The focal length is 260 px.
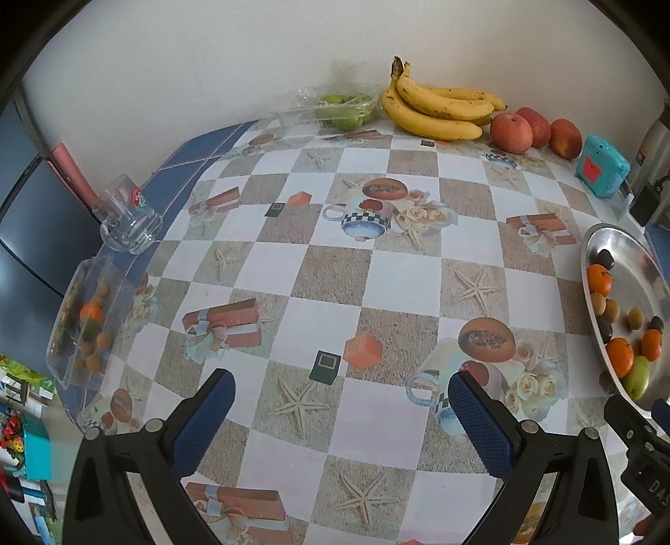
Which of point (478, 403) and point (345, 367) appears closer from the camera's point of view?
point (478, 403)

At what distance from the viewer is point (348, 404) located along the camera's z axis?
18.2cm

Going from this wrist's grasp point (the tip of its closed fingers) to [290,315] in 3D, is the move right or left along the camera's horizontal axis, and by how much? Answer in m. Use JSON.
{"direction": "left", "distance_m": 0.044}

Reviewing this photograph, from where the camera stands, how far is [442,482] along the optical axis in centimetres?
14.1

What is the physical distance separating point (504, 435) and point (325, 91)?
22.97 inches

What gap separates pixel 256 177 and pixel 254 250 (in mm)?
143

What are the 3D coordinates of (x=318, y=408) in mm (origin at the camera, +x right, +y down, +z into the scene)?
(-16, 87, 184)

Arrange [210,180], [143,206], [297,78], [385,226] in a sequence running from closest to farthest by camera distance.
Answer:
1. [385,226]
2. [143,206]
3. [210,180]
4. [297,78]

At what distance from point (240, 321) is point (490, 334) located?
0.737 feet

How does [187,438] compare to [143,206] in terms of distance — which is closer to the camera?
[187,438]

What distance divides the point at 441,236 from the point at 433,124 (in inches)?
8.49

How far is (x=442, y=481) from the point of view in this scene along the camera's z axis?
0.14 metres

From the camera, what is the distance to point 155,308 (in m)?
0.26

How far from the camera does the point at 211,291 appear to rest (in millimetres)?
257

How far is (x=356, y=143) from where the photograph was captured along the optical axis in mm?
343

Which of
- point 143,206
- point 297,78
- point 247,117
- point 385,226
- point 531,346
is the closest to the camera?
point 531,346

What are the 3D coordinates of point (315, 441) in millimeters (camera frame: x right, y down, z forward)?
(-18, 111, 173)

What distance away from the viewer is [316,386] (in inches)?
7.58

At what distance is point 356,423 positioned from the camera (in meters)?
0.17

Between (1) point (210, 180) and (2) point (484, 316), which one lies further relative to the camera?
(1) point (210, 180)

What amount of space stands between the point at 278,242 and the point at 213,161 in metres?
0.31

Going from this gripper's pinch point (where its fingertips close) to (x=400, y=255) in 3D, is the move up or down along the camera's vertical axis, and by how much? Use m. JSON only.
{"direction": "up", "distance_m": 0.073}

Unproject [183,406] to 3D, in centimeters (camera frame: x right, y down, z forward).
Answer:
(-5.5, 3.9, 7.3)

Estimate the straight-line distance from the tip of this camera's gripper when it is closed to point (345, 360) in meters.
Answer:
0.07

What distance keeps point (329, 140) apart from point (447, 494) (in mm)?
469

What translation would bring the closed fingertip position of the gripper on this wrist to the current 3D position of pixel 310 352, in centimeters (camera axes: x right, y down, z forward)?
(-2.3, 1.2, 7.6)

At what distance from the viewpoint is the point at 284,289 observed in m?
0.24
